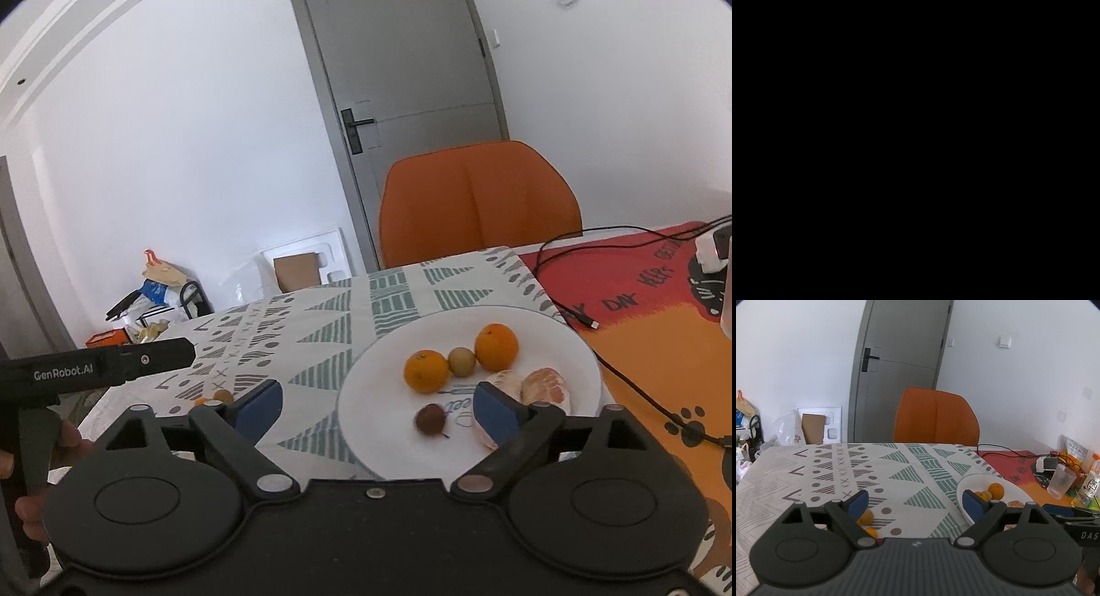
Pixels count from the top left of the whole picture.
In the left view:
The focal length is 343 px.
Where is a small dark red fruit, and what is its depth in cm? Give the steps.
Location: (430, 418)
Edge pixels: (414, 417), (446, 422)
Span in the image = sqrt((446 - 414)^2 + (422 - 417)^2) = 32 px
Actual span: about 2.4 cm
Distance = focal length * actual span / span in the image = 343 * 2.4 / 32 = 25.7 cm
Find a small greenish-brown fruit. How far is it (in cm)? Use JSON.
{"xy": [461, 360], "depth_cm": 28.8}
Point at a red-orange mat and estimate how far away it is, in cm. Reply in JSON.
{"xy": [650, 285], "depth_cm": 34.1}
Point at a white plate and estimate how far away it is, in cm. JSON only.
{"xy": [539, 327], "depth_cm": 28.2}
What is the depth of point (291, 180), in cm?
163.7
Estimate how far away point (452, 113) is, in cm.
147.0
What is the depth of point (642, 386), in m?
0.22
